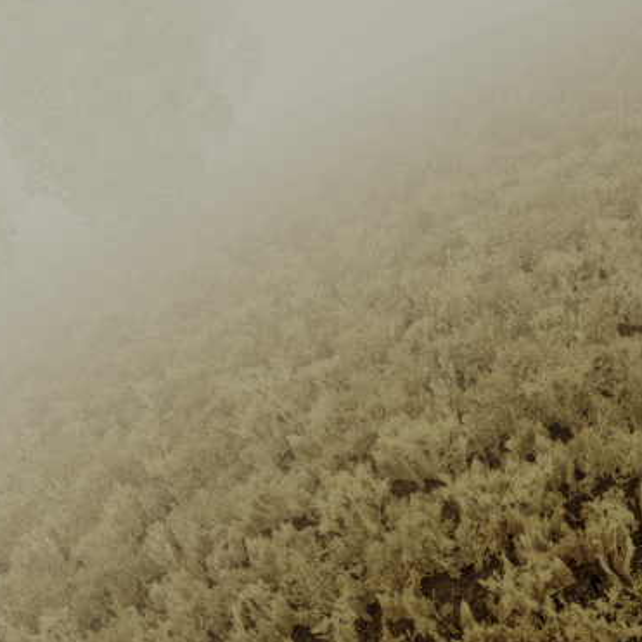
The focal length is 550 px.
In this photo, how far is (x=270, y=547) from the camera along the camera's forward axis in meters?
4.59

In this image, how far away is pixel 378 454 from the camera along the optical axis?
5.06 m

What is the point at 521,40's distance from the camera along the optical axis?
1136 inches

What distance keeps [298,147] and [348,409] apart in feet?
69.8

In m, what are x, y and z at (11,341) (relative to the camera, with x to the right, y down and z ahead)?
(-7.89, 0.68, 15.64)

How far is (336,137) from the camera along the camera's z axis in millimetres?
25868

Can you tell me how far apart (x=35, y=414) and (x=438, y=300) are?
7.13 m

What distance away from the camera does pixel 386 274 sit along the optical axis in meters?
8.82

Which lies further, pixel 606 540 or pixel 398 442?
pixel 398 442

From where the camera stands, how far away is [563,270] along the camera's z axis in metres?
6.35

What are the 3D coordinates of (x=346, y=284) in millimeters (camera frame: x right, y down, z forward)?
(486, -558, 9451)

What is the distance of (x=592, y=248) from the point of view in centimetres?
669

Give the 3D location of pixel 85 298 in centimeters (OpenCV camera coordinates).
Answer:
(-628, -47, 1634)

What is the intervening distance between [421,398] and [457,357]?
111cm

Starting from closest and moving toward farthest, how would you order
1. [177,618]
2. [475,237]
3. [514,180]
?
[177,618], [475,237], [514,180]

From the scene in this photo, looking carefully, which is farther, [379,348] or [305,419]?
[379,348]

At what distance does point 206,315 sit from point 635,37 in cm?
1560

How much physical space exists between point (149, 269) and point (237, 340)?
30.8 feet

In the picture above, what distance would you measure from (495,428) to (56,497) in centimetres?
549

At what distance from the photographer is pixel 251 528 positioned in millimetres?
5187

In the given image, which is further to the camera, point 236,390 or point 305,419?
point 236,390

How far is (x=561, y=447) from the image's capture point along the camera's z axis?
13.4ft

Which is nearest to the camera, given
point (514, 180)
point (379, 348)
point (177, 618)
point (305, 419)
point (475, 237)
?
point (177, 618)
